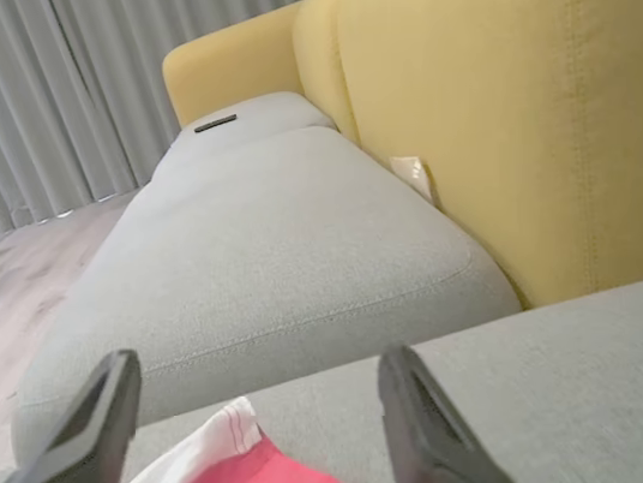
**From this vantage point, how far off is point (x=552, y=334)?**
39.4cm.

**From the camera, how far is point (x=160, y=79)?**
351.4cm.

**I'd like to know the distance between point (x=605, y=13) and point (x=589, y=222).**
16.2cm.

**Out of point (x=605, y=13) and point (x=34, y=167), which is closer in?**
Point (x=605, y=13).

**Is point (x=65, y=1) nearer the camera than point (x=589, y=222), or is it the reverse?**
Point (x=589, y=222).

